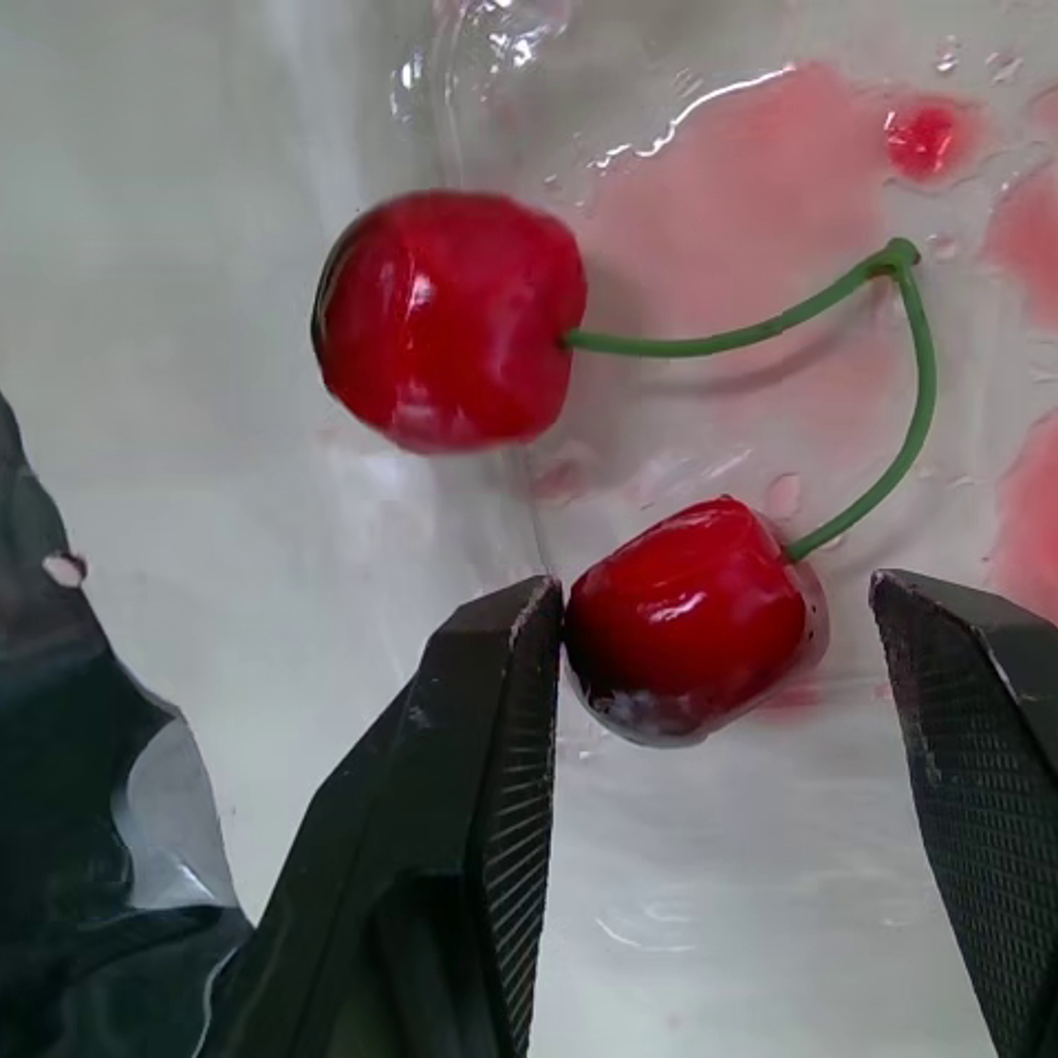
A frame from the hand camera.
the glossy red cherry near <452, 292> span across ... 27mm
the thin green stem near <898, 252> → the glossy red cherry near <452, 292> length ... 51mm
